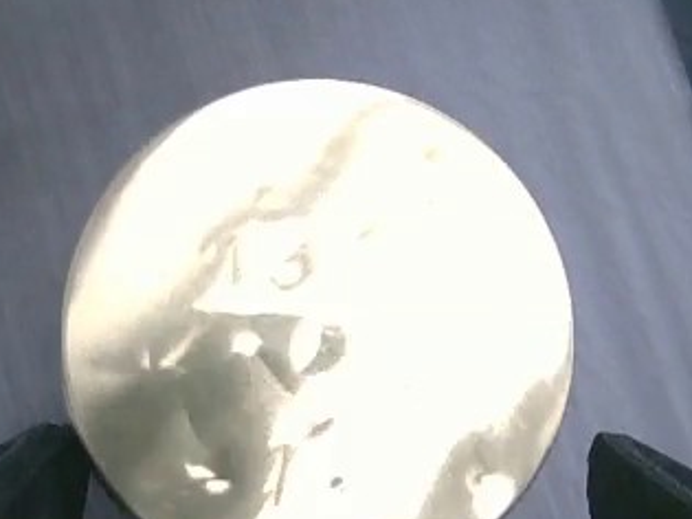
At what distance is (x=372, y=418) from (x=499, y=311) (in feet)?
0.09

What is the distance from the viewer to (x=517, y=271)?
138 millimetres

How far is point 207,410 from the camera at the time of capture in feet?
0.41

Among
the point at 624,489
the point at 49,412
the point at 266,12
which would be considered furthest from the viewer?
the point at 266,12

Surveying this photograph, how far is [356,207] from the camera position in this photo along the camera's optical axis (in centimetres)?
13.6

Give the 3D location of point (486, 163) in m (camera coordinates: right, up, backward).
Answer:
(0.023, 0.015, -0.141)

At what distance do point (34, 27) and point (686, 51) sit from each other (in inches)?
6.74

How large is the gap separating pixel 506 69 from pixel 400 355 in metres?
0.12

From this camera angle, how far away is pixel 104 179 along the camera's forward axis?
8.07 inches

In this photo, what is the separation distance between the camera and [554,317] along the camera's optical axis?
13.7cm

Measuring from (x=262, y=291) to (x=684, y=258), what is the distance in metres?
0.13

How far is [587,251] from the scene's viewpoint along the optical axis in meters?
0.22

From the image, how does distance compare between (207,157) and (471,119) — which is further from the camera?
(471,119)

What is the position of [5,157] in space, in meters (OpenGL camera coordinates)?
(-0.079, 0.023, -0.203)

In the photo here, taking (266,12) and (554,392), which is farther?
(266,12)

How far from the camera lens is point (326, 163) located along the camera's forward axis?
13.7 centimetres

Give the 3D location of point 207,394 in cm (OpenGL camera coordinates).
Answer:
(-2.0, -2.0, -12.7)

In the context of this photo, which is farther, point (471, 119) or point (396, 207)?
point (471, 119)

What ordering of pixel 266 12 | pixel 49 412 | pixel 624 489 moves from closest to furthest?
pixel 624 489, pixel 49 412, pixel 266 12

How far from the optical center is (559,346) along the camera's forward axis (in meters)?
0.14

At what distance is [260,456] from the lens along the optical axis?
4.94 inches

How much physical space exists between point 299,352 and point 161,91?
4.12 inches
